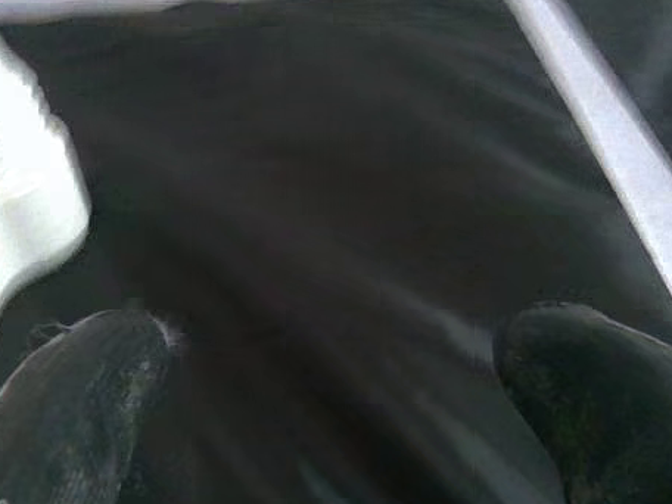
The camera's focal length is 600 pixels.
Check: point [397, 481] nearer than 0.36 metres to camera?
yes

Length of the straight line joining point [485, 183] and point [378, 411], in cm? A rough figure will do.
13

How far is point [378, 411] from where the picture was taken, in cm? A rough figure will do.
19

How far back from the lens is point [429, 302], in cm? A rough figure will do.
22

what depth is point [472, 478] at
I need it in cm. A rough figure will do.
17

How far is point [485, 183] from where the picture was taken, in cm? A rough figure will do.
27

